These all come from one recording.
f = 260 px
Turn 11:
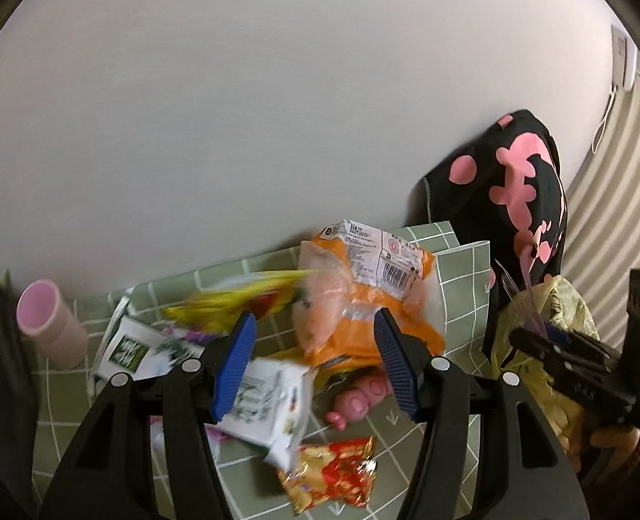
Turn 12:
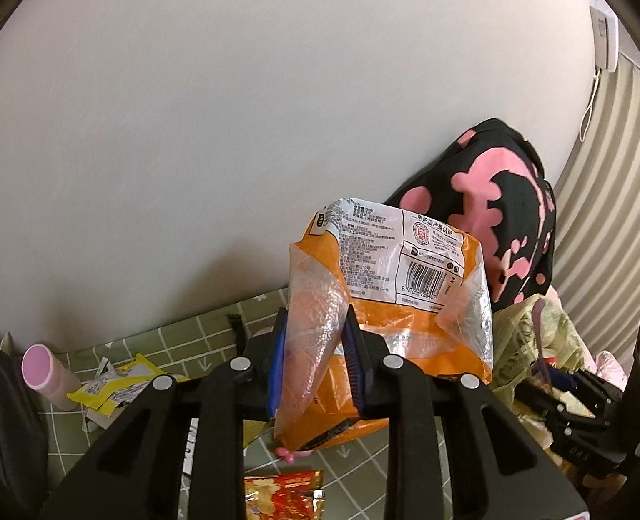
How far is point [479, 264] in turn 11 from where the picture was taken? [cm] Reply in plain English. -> It's about 26.9 cm away.
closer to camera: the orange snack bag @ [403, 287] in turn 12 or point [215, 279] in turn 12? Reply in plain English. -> The orange snack bag @ [403, 287] in turn 12 is the nearer one.
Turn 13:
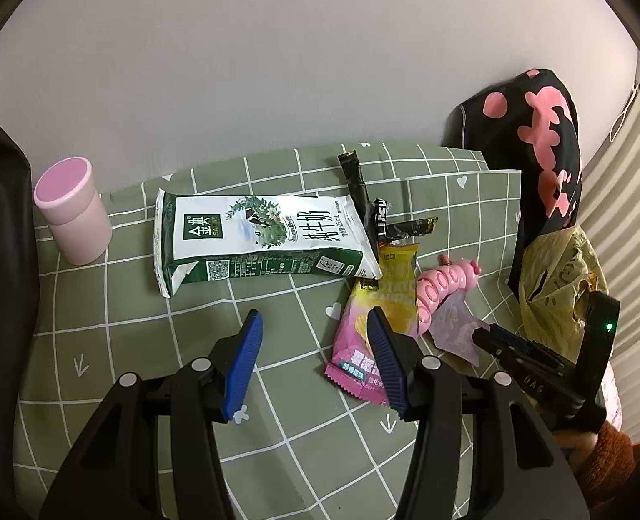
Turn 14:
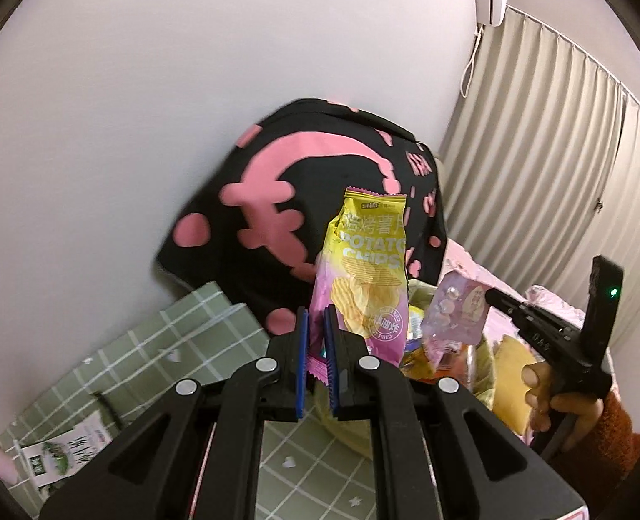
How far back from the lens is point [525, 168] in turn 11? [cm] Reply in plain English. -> Estimated at 23.6 cm.
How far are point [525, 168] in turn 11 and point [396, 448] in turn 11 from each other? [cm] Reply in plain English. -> Somewhere around 36.3 cm.
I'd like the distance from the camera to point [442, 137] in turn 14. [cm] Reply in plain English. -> The depth is 161.8 cm.
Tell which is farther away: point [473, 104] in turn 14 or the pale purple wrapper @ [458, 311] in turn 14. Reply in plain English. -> It's point [473, 104] in turn 14.
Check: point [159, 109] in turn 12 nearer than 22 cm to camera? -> Yep.
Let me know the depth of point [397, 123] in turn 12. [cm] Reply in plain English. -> Depth: 21.2 cm.
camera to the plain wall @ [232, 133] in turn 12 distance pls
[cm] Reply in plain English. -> It's roughly 15.0 cm from the lens.
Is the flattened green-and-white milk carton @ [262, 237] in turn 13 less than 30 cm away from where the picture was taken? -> Yep.
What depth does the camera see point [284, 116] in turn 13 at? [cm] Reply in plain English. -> Roughly 19.1 cm from the viewpoint.
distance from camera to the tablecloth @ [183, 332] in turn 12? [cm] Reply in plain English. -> Around 24.3 cm.
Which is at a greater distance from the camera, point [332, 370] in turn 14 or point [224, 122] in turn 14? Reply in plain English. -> That would be point [224, 122] in turn 14.
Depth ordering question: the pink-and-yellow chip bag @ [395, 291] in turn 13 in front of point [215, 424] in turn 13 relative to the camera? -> Nope.
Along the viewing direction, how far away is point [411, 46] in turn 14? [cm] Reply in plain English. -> Roughly 45.9 cm from the viewpoint.
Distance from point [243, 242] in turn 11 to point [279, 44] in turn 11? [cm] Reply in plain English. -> approx 17.3 cm
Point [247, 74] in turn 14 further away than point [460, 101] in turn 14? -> Nope.
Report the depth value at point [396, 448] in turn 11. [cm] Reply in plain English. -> 19.7 cm from the camera.
